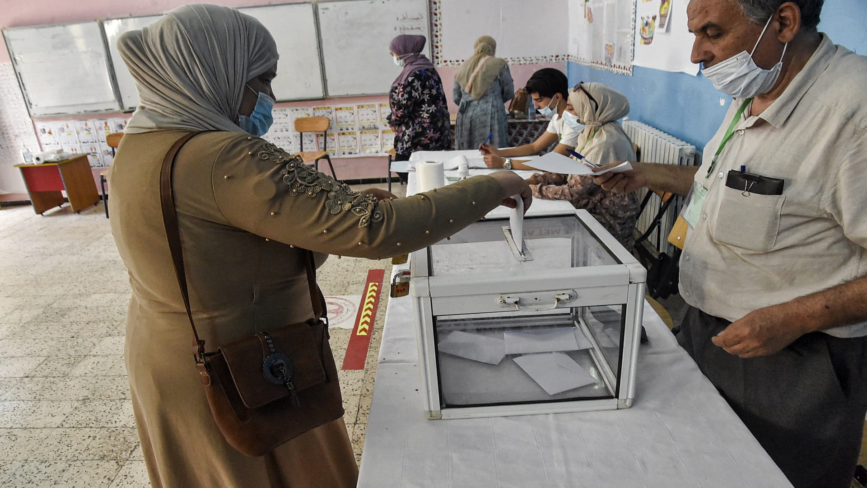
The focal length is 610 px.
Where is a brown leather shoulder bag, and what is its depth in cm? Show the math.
Pixel: (261, 364)
Edge pixels: (162, 166), (300, 434)
Apparent size = sqrt((300 - 162)**2 + (434 - 166)**2) = 301 px
Real size ~ 53.0 cm
Depth = focal length * real size / apparent size = 610 * 53.0 / 301 = 107.4 cm
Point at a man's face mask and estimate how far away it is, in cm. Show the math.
Pixel: (744, 73)
Edge pixels: (714, 83), (785, 55)
Apparent size = sqrt((785 - 714)**2 + (83 - 55)**2) = 76 px
Real size ~ 14.2 cm
Depth = focal length * real size / apparent size = 610 * 14.2 / 76 = 114.0 cm
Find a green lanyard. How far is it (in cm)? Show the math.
Pixel: (727, 134)
Edge pixels: (705, 178), (750, 97)
Apparent size = sqrt((750 - 705)**2 + (178 - 97)**2) = 93 px
Real size ~ 18.9 cm
Depth = focal length * real size / apparent size = 610 * 18.9 / 93 = 124.0 cm
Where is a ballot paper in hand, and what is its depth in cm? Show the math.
Pixel: (571, 165)
Edge pixels: (524, 162), (631, 168)
Apparent size = sqrt((631 - 524)**2 + (168 - 162)**2) = 107 px
Real size ~ 25.1 cm
Depth = focal length * real size / apparent size = 610 * 25.1 / 107 = 143.1 cm
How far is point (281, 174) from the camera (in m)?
0.948
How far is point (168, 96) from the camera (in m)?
1.032
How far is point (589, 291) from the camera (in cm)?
101.2
